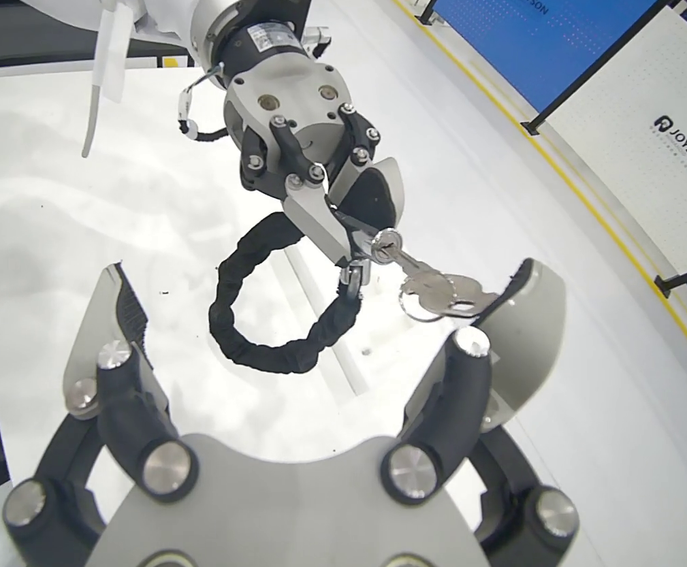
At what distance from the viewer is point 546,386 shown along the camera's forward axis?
154.1cm

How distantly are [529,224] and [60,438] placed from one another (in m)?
2.324

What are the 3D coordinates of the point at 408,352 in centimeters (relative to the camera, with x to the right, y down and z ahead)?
(9.7, 10.7, 53.7)

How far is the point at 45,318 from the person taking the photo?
363 millimetres

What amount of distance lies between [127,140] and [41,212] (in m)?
0.187

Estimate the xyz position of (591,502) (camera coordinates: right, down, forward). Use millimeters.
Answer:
(972, 863, 1394)

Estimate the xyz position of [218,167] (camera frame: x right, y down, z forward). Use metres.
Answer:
(-0.232, -0.210, 0.556)

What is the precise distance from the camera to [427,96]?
2210 mm

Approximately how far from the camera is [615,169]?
2.310 metres

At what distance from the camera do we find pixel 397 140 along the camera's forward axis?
72.36 inches

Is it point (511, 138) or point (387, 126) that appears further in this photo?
point (511, 138)

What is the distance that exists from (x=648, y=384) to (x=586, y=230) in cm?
99.4

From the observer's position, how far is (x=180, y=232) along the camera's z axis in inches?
18.93

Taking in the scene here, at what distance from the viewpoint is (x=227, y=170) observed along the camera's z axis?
22.14 inches

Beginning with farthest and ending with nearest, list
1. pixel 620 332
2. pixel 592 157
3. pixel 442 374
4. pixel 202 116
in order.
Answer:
pixel 592 157 → pixel 620 332 → pixel 202 116 → pixel 442 374

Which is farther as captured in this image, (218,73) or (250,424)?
(250,424)

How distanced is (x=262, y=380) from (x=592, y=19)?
3026mm

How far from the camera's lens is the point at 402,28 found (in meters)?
2.565

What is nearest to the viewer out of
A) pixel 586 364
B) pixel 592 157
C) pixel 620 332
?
pixel 586 364

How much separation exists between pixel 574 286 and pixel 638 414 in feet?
2.254

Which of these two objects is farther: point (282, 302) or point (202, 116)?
point (202, 116)

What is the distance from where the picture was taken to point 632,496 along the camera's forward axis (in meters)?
1.501

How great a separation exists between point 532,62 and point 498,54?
0.283 m
